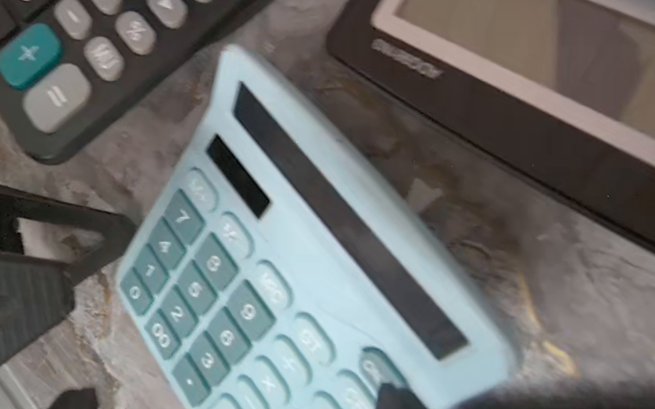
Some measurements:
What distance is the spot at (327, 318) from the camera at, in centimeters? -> 18.3 centimeters
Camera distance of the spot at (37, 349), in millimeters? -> 300 millimeters
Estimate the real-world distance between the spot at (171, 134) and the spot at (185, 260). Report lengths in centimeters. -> 5.7 centimeters
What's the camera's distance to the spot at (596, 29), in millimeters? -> 133 millimeters
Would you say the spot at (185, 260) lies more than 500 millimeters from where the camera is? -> nope
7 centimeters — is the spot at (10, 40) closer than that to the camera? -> nope
